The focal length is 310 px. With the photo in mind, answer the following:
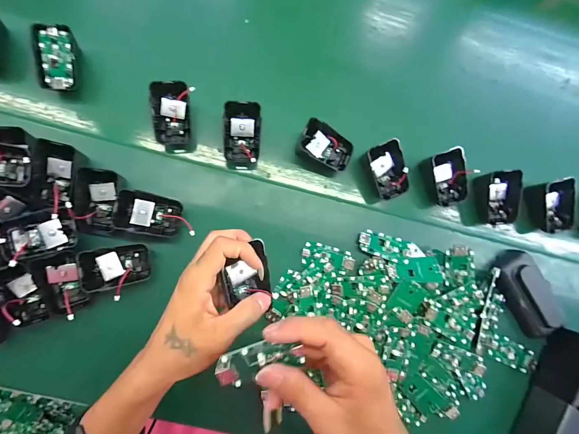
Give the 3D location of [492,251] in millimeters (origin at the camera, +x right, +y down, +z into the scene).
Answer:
(264, 45, 424)

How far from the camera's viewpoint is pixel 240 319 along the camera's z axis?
9.94 inches

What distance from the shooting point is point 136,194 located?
33.3cm

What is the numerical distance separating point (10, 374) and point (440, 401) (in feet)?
1.622

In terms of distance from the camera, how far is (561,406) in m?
0.378

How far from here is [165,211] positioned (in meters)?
0.346

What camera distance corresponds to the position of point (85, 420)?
0.793 ft

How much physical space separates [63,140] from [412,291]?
422mm

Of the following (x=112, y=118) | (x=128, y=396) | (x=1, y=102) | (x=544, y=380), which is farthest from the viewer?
(x=112, y=118)

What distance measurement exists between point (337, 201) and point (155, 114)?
242 mm

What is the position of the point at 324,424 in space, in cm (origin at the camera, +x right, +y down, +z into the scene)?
(2.3, 14.1, 21.1)

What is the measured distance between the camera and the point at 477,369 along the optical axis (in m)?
0.388

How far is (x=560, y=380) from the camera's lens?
0.390 meters

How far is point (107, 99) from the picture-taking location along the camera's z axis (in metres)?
0.684

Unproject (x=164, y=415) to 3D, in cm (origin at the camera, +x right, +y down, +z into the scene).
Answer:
(-14.6, 23.1, 34.9)

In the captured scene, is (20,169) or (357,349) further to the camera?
(20,169)

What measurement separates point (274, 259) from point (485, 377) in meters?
0.312

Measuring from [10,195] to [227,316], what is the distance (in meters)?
0.262

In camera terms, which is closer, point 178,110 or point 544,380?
point 178,110

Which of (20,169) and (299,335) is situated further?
(20,169)

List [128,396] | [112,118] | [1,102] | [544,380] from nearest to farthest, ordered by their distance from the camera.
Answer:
[128,396], [1,102], [544,380], [112,118]

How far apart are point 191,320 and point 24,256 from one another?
7.88 inches

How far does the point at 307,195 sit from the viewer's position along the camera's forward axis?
0.384m
